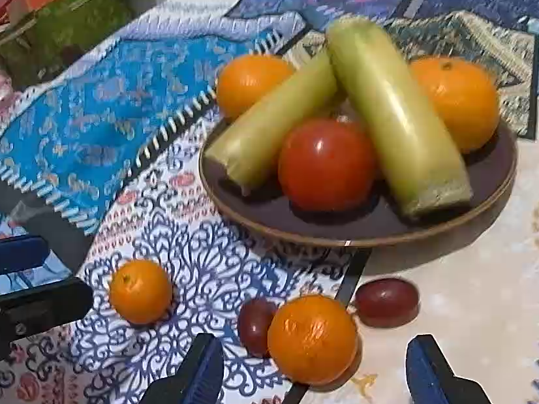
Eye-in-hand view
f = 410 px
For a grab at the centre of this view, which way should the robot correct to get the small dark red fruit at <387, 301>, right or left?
Right
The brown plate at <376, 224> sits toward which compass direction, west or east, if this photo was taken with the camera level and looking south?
West
